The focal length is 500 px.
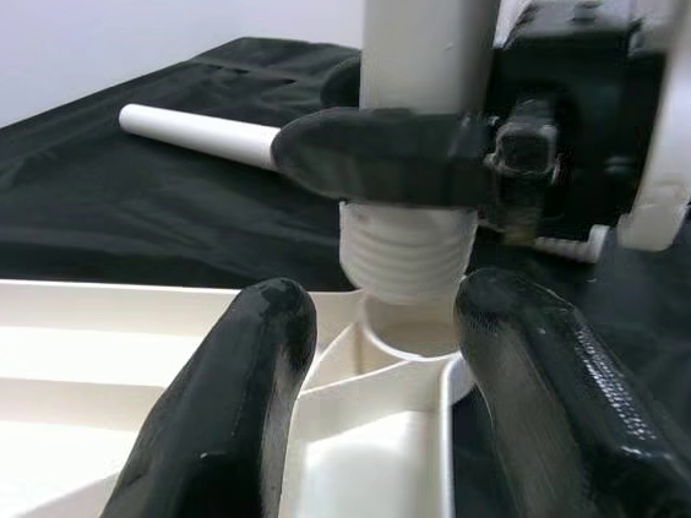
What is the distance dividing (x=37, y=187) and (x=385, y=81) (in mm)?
369

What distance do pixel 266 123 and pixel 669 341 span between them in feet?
1.193

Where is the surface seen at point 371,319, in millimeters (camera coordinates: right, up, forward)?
(11, -25, 210)

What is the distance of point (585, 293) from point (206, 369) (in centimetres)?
24.7

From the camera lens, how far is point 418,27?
0.405 ft

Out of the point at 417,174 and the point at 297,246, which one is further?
the point at 297,246

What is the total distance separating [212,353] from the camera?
0.230 ft

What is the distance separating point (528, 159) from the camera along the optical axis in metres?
0.107

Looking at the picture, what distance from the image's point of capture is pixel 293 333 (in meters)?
0.082

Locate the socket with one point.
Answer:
(406, 336)

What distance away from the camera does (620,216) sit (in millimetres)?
118

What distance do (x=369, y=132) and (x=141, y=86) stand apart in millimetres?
497

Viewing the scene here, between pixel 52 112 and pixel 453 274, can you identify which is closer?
pixel 453 274

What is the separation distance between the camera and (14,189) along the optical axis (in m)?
0.400

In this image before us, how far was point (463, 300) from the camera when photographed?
0.096m

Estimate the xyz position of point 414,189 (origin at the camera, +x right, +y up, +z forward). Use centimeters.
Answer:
(1.7, 1.8, 12.7)

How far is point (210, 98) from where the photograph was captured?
0.518m

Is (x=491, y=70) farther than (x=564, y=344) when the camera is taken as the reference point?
Yes
